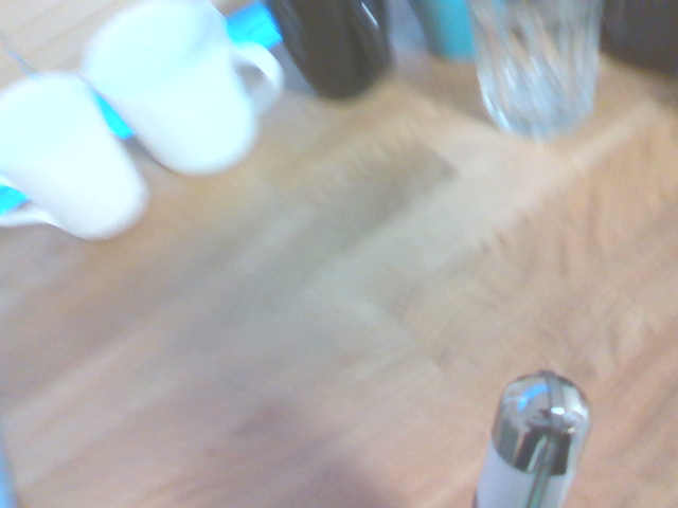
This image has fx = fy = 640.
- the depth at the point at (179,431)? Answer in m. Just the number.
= 0.342
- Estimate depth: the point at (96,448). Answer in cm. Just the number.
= 34.8
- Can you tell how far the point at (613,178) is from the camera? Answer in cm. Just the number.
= 36.6
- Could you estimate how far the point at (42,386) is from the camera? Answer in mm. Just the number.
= 379
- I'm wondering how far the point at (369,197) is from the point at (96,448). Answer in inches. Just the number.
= 8.3
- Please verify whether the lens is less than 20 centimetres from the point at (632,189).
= No
